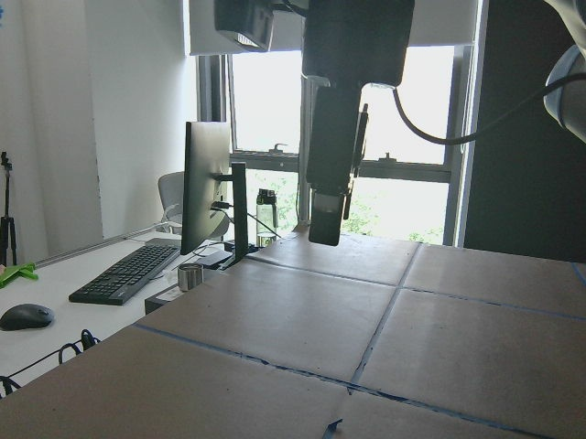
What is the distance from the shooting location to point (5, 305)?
1.033 metres

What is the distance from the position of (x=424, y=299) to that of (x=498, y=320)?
0.146 m

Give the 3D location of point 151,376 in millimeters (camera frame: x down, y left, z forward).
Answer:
(218, 200, 600)

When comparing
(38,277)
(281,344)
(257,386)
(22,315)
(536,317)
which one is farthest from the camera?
(38,277)

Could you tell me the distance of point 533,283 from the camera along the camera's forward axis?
0.993 meters

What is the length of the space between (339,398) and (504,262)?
784 mm

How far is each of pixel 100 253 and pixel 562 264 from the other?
140.5 cm

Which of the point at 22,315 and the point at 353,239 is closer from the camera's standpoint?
the point at 22,315

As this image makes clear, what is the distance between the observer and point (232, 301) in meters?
0.856

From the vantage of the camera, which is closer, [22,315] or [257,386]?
[257,386]

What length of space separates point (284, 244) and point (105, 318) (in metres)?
0.513

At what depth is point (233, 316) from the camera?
78.8 cm

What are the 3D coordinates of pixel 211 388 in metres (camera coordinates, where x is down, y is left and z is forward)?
(0.226, 0.111, 0.579)

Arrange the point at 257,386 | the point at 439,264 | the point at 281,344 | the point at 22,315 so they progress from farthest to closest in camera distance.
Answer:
the point at 439,264 > the point at 22,315 > the point at 281,344 > the point at 257,386

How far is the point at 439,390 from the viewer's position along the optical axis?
23.05 inches

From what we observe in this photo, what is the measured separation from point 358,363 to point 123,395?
13.18 inches

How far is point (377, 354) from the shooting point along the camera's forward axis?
0.673m

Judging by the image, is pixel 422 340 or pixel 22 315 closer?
pixel 422 340

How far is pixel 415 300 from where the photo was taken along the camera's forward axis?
34.83 inches

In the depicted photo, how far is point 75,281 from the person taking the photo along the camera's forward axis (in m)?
1.193

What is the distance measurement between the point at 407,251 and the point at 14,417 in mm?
979

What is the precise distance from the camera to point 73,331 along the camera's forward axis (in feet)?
3.005

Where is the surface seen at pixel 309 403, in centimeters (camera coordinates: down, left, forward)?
(23.6, -2.0, 55.2)
